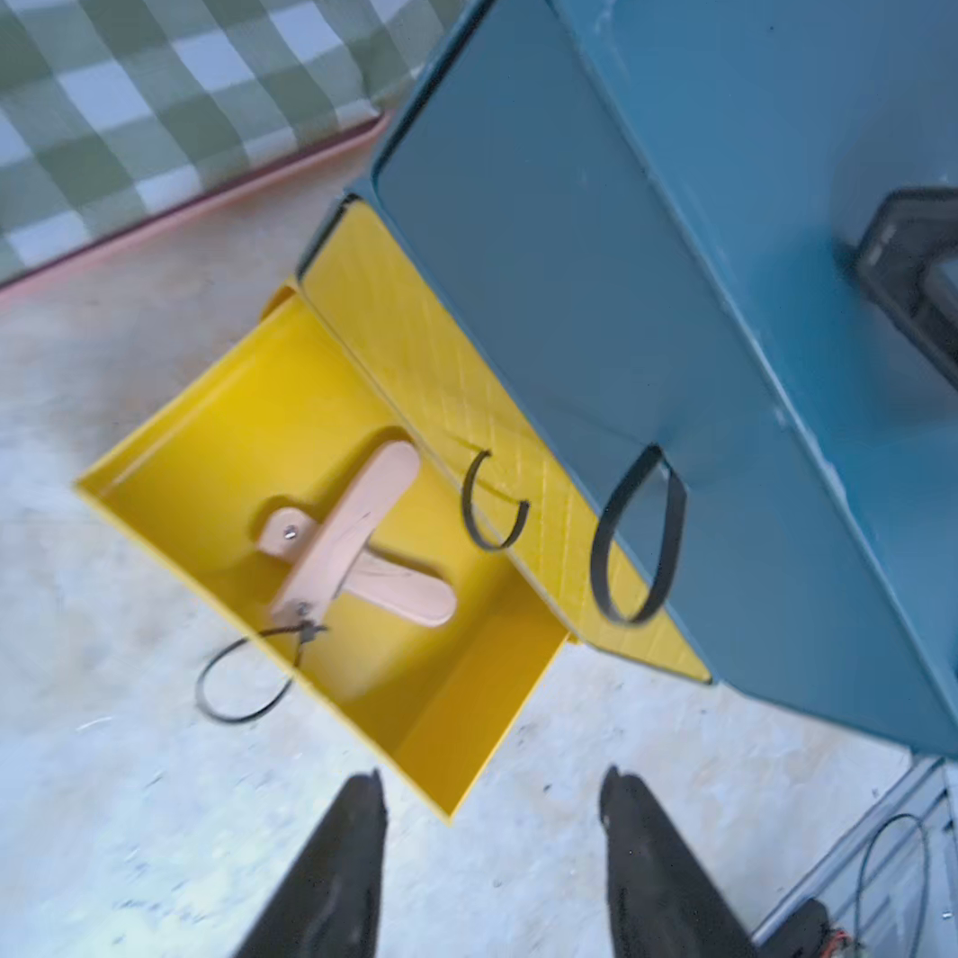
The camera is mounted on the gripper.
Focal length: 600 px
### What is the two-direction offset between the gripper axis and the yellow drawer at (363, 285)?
Left by 34 mm, up by 45 mm

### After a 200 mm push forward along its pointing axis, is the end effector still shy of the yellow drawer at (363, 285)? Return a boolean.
False

